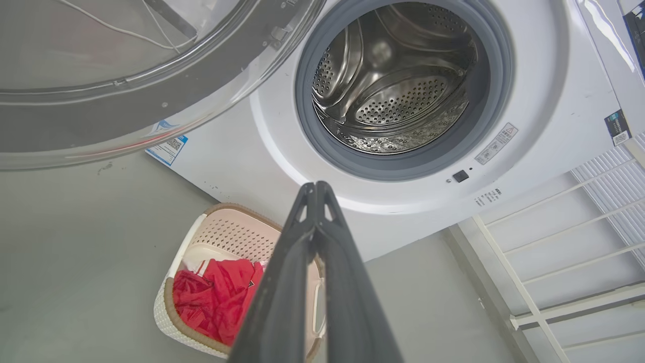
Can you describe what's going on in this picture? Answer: A white front-loading washing machine stands with its round door swung open, showing an empty-looking metal drum. Below it on the grey floor is a basket holding red fabric, partly hidden by the dark gripper pointing into the view. A white barred rack stands off to the right.
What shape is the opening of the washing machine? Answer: The opening is round.
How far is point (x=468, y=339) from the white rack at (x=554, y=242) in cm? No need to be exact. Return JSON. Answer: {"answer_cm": 97}
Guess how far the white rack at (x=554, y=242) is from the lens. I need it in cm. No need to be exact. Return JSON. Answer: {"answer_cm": 155}
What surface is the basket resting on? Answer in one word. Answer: Floor
